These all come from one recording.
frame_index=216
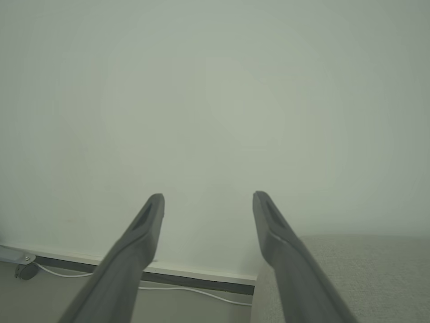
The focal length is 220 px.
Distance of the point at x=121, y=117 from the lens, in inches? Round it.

Approx. 20 in

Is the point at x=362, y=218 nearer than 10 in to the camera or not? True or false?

False

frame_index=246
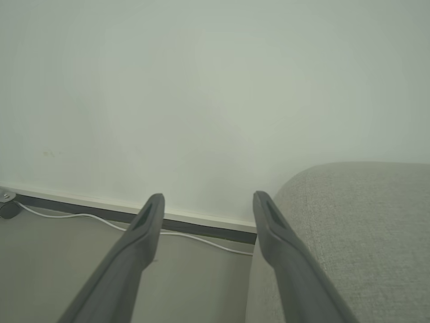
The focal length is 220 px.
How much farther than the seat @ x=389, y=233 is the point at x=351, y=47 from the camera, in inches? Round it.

Approx. 7 in

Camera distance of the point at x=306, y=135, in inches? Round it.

Approx. 17 in

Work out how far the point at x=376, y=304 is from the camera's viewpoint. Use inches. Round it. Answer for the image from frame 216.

Approx. 10 in

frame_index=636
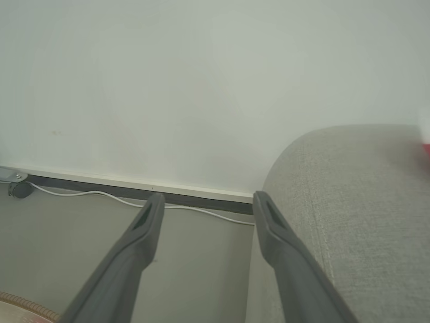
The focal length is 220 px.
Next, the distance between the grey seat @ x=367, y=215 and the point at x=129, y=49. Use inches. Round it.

Approx. 19 in

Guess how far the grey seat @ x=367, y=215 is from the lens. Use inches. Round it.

Approx. 6 in

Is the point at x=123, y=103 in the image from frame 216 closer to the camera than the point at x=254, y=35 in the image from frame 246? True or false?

False

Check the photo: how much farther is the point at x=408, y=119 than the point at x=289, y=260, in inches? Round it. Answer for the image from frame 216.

Approx. 14 in

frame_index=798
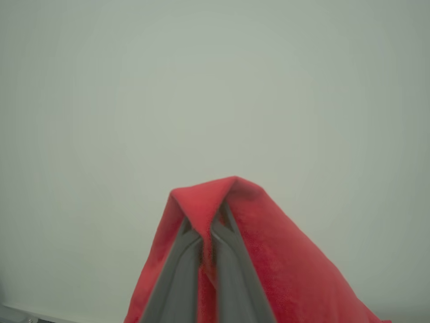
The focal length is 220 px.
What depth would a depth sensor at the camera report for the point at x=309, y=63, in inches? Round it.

Approx. 22 in

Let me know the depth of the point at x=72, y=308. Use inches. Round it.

Approx. 29 in

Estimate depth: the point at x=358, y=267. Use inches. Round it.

Approx. 24 in

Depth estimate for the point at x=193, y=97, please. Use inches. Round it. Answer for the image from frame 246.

Approx. 17 in

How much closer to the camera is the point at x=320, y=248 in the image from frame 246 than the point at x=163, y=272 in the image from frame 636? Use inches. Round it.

12 in

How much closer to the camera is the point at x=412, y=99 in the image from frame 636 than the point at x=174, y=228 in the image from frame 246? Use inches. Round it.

9 in

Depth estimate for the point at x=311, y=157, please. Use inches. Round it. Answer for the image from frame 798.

Approx. 23 in

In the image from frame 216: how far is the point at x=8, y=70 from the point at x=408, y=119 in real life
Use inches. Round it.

Approx. 35 in

